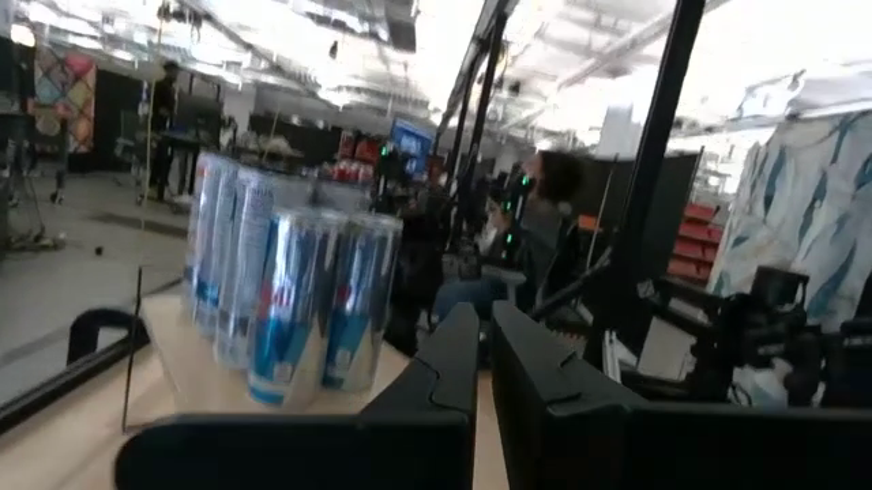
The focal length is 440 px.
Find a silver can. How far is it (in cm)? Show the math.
Position in the image: (267, 191)
Edge pixels: (243, 368), (274, 175)
Apparent size = sqrt((274 - 243)^2 + (368 - 175)^2) = 195 px
True size: about 15.2 cm
Depth = focal length * true size / apparent size = 440 * 15.2 / 195 = 34.3 cm
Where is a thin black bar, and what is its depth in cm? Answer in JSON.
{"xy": [628, 252], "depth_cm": 79.0}
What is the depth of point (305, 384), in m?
0.313
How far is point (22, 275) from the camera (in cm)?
298.3
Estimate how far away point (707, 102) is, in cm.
398.8
